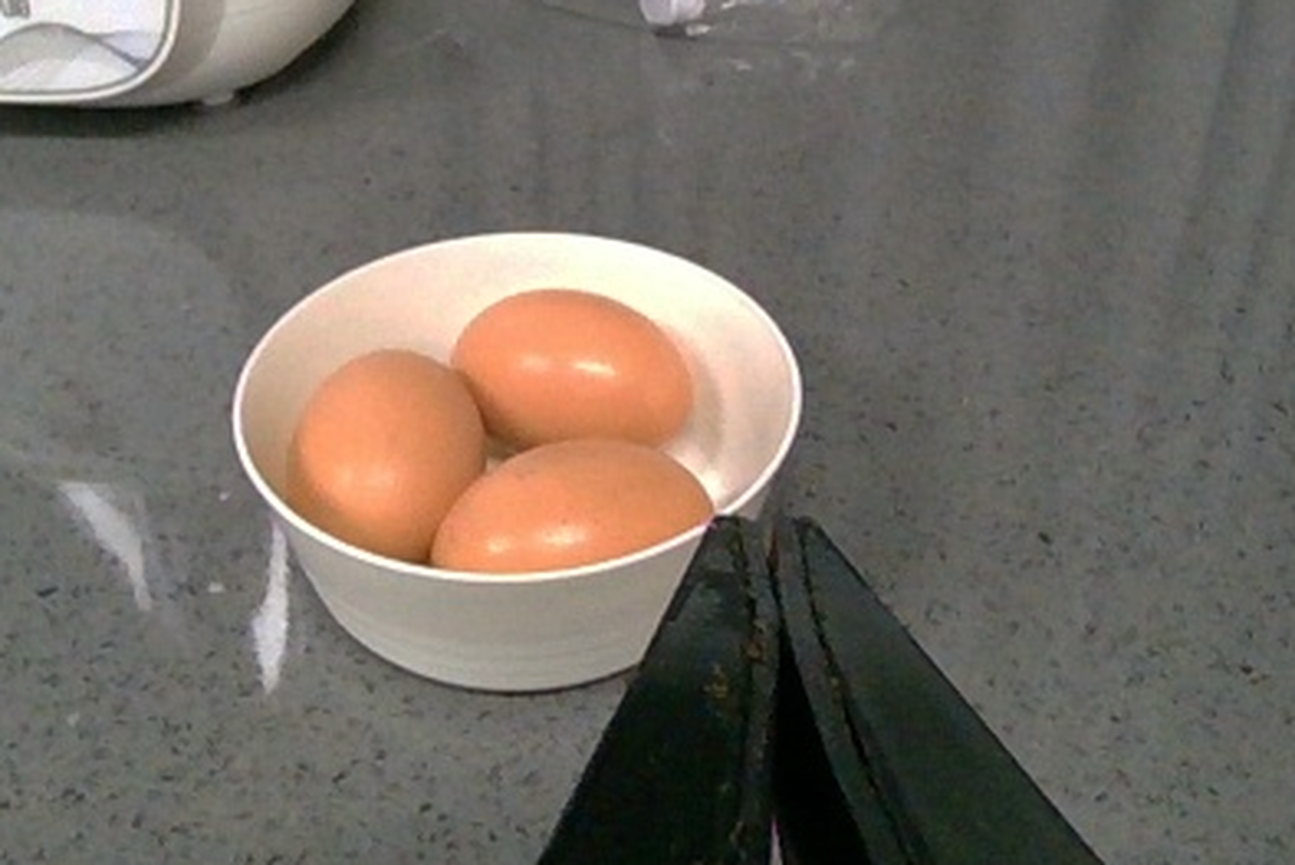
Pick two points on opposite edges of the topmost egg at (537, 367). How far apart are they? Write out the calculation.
Actual size ≈ 5.2 cm
Edge pixels: (458, 370), (685, 364)
Size in pixels = √((685 − 458)² + (370 − 364)²) = 227 px
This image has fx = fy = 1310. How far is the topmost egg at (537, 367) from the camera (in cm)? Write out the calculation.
Distance = focal length × actual size ÷ size in pixels = 1310 × 5.2 ÷ 227 = 30.0 cm
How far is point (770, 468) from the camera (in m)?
0.251
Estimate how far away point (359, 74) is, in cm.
54.0
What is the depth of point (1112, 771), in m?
0.249
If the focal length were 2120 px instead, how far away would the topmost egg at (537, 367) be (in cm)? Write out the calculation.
Distance = focal length × actual size ÷ size in pixels = 2120 × 5.2 ÷ 227 = 48.6 cm
